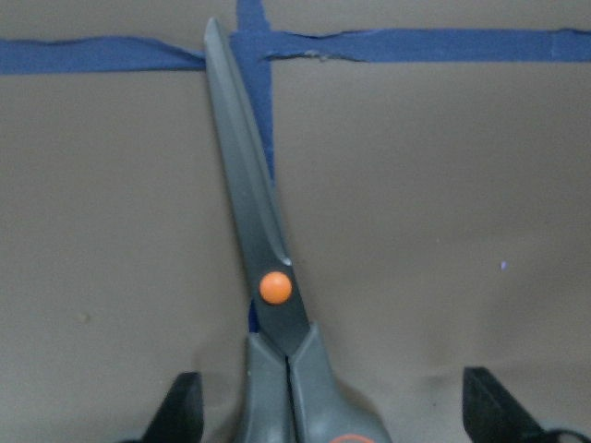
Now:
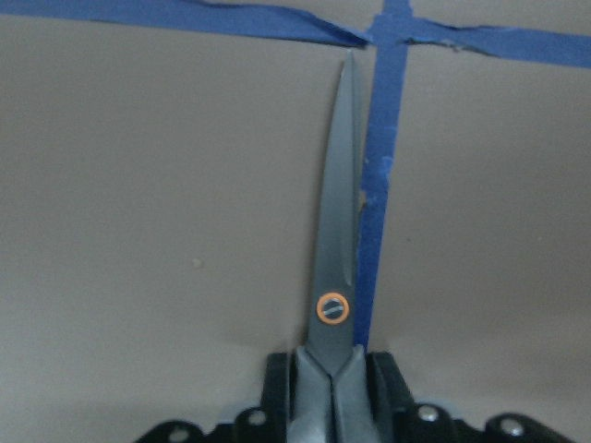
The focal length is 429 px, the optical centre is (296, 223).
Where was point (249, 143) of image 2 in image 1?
[118, 184]
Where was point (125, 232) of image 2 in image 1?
[0, 295]
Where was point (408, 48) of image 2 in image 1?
[271, 64]
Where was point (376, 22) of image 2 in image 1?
[232, 40]
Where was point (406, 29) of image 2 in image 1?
[266, 45]
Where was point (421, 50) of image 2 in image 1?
[285, 64]
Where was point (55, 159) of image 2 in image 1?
out of view
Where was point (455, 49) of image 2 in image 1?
[321, 59]
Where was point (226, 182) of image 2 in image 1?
[100, 228]
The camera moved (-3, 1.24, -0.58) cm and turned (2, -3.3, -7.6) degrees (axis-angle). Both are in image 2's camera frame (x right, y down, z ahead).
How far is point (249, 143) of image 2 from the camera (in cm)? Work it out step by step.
Match in image 1: (118, 184)
Lens distortion: small
Corrected for the turn = (118, 184) rotated by (-2, 3.3, 7.6) degrees = (152, 179)
Disparity in x = 152 - 249 = -97 px
Pixels from centre = 152 - 296 = -144 px
Depth = (focal length * move right - pixels from centre * move ahead) / disparity = (429 * (-3) - (-144) * (-0.58)) / (-97) = (-1287 - 83.52) / (-97) = -1370.52 / (-97) = 14.1 cm
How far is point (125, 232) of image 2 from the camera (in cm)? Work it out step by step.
Match in image 1: (0, 295)
Lens distortion: small
Corrected for the turn = (0, 295) rotated by (-2, 3.3, 7.6) degrees = (26, 270)
Disparity in x = 26 - 125 = -99 px
Pixels from centre = 26 - 296 = -270 px
Depth = (focal length * move right - pixels from centre * move ahead) / disparity = (429 * (-3) - (-270) * (-0.58)) / (-99) = (-1287 - 156.6) / (-99) = -1443.6 / (-99) = 14.6 cm
